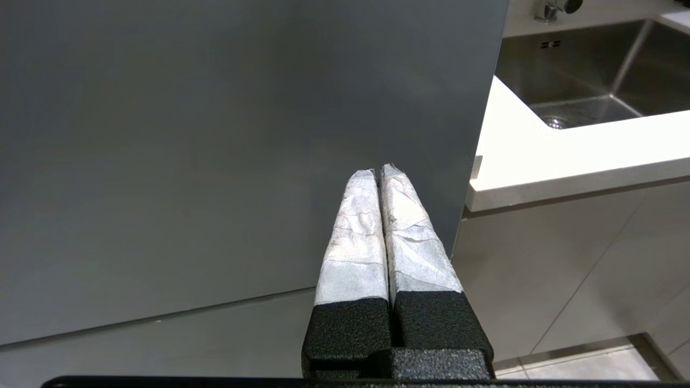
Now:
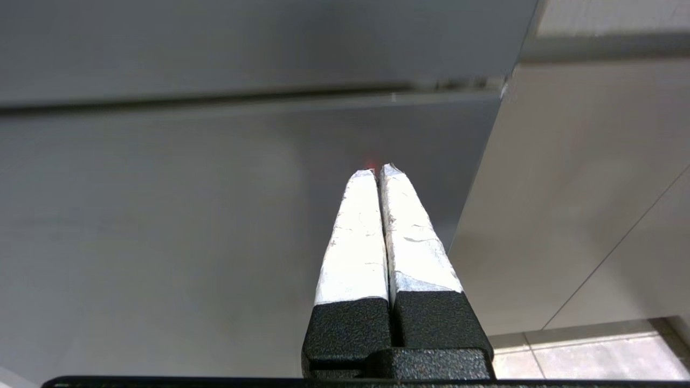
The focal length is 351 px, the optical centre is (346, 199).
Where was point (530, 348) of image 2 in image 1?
[523, 368]
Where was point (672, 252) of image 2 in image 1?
[620, 295]
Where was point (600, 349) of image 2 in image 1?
[584, 364]
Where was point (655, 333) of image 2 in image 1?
[631, 346]
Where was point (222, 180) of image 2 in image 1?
[280, 326]
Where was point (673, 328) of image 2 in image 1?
[647, 342]
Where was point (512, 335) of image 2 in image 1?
[508, 360]
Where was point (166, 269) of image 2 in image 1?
[242, 371]
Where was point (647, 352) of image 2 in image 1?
[624, 364]
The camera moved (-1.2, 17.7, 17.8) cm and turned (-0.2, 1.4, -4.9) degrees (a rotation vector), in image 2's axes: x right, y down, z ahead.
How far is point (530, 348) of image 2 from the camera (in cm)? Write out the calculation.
In image 1: (523, 368)
Lens distortion: small
Corrected for the turn = (523, 368) rotated by (0.2, -1.4, 4.9) degrees = (497, 379)
Parallax in x = 497 - 530 = -33 px
Pixels from centre = 497 - 346 = 151 px
Depth = (focal length * move right - pixels from centre * move ahead) / parallax = (351 * (-1.2) - 151 * 17.8) / (-33) = (-421.2 - 2687.8) / (-33) = -3109 / (-33) = 94.2 cm
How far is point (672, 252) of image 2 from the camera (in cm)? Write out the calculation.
In image 1: (620, 295)
Lens distortion: small
Corrected for the turn = (620, 295) rotated by (0.2, -1.4, 4.9) degrees = (597, 314)
Parallax in x = 597 - 672 = -75 px
Pixels from centre = 597 - 346 = 251 px
Depth = (focal length * move right - pixels from centre * move ahead) / parallax = (351 * (-1.2) - 251 * 17.8) / (-75) = (-421.2 - 4467.8) / (-75) = -4889 / (-75) = 65.2 cm
